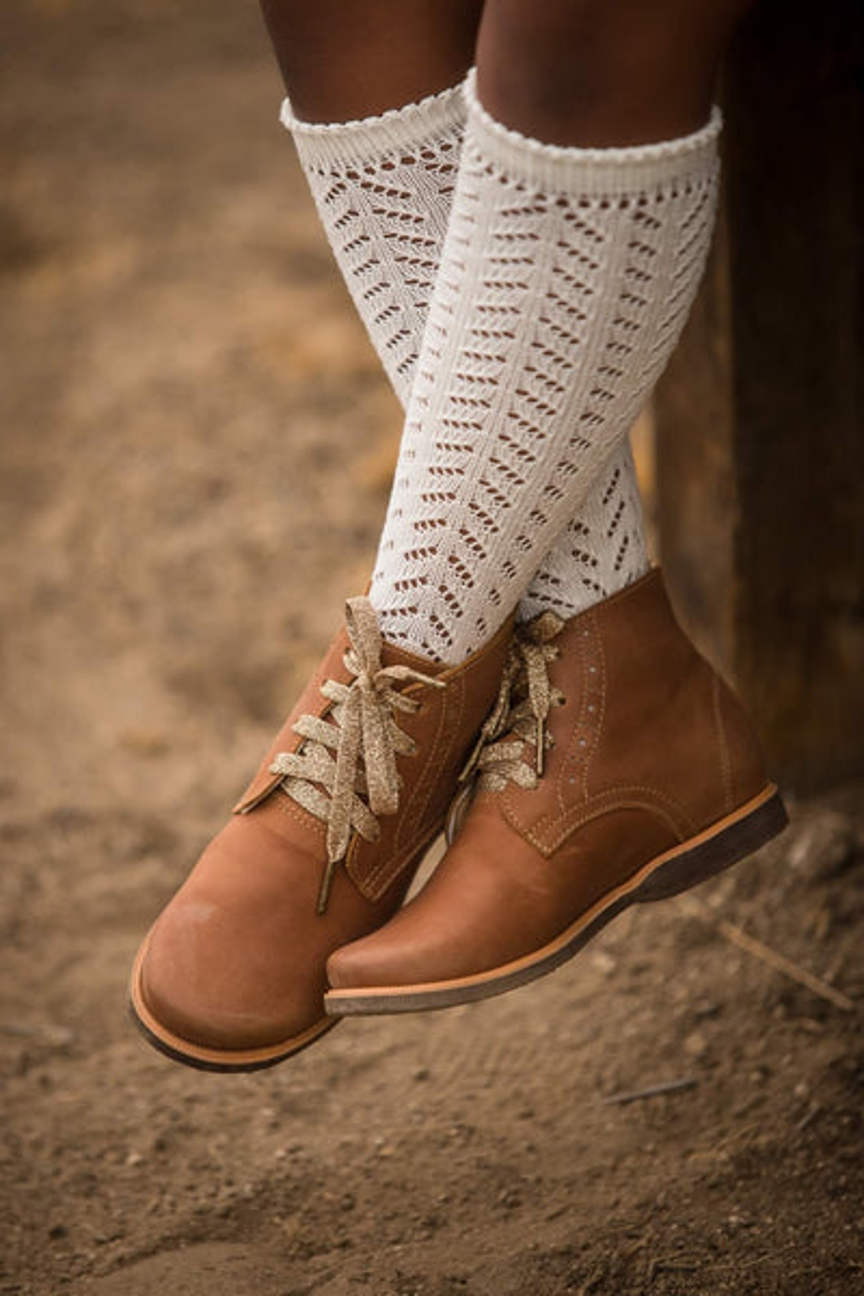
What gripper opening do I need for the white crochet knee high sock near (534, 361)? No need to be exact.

About 11 centimeters across.

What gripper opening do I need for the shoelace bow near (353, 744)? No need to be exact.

About 6 centimeters across.

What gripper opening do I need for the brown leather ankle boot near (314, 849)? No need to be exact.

About 9 centimeters across.

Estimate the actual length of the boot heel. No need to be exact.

Around 9 centimeters long.

